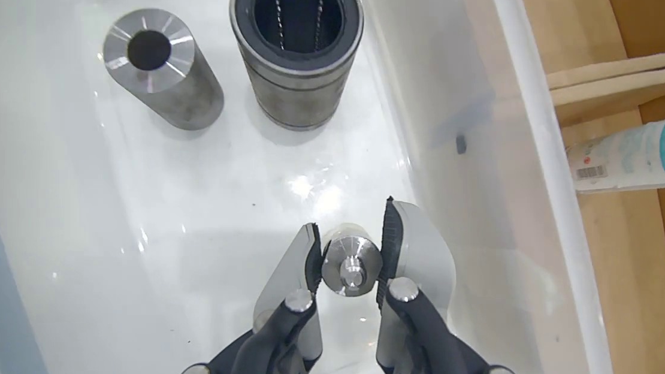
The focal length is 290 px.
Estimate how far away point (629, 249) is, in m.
0.23
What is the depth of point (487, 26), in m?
0.10
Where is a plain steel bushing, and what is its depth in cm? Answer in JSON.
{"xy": [162, 77], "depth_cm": 11.7}
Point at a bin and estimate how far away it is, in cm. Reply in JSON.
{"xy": [564, 255], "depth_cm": 10.1}
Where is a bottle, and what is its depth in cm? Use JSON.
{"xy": [646, 150], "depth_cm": 15.2}
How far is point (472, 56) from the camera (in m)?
0.11
